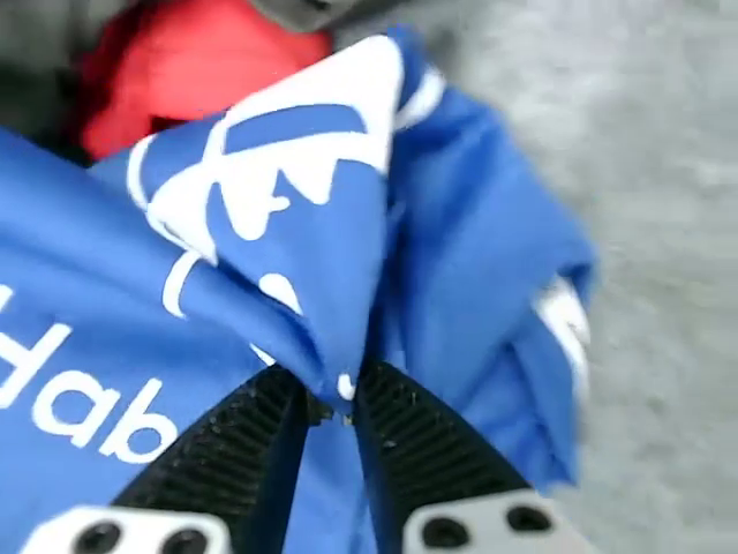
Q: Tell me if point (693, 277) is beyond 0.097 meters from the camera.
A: yes
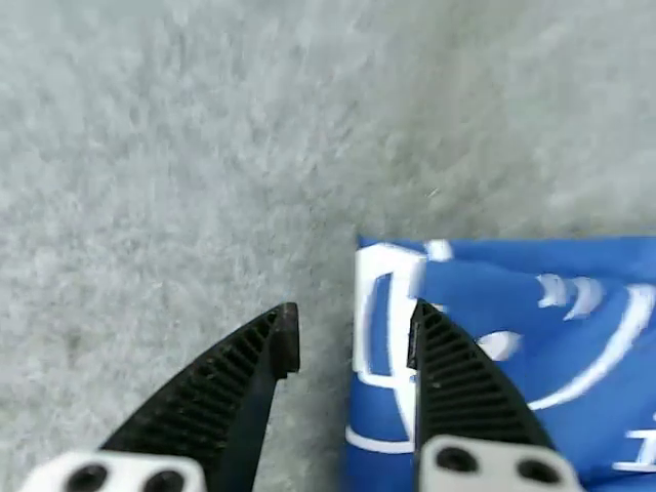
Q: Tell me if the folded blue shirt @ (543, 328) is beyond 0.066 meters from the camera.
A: yes
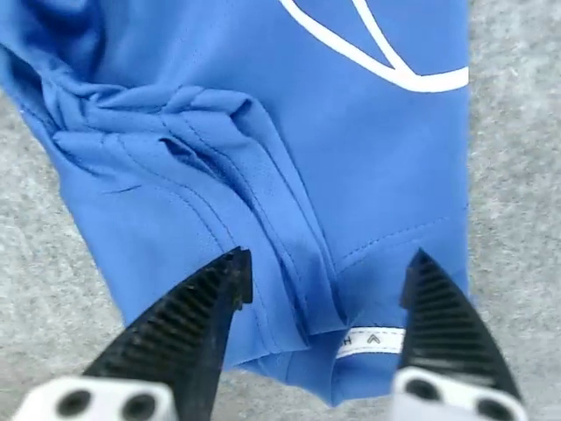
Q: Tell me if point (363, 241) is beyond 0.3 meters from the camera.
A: no
